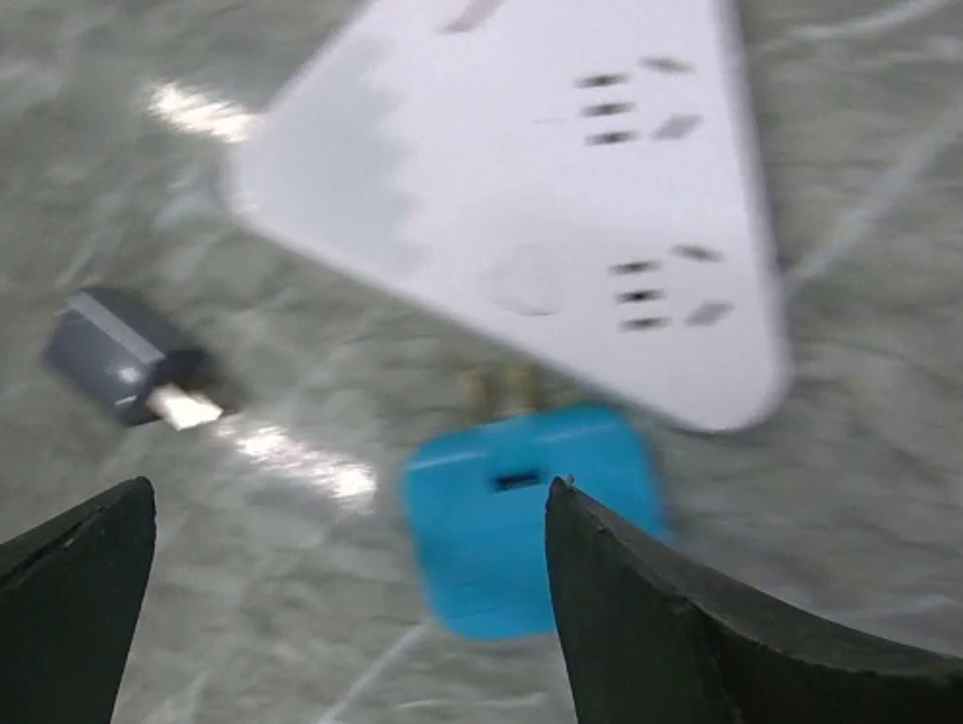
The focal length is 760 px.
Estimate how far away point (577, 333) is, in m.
0.170
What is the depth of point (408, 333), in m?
0.219
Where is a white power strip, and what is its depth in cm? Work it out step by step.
Position in the image: (552, 144)
Edges: (229, 189), (758, 189)
Span in pixels = 758 − 229 = 529 px
Physical span ≈ 11.8 cm
Distance = focal length × physical span ÷ span in pixels = 760 × 11.8 ÷ 529 = 17.0 cm
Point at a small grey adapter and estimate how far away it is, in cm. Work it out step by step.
Position in the image: (120, 349)
Edges: (64, 310), (209, 423)
Span in pixels = √((209 − 64)² + (423 − 310)²) = 184 px
Physical span ≈ 5.2 cm
Distance = focal length × physical span ÷ span in pixels = 760 × 5.2 ÷ 184 = 21.5 cm
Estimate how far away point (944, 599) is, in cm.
19.1
